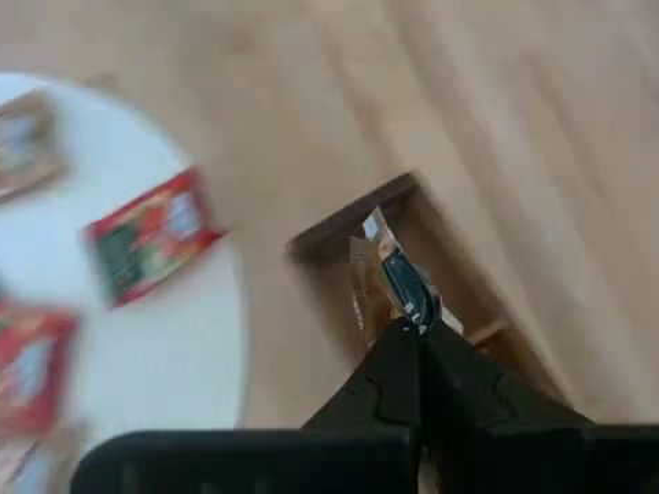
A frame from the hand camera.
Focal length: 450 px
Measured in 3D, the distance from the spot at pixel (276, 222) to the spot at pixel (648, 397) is 227 mm.
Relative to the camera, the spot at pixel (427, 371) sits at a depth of 84 mm.
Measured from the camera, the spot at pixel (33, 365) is 257 mm away.
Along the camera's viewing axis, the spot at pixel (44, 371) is 256 mm out.
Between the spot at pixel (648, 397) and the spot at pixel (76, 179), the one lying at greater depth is the spot at pixel (76, 179).
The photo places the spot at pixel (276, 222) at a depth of 266 mm.
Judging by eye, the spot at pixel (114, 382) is 253 mm from the camera.
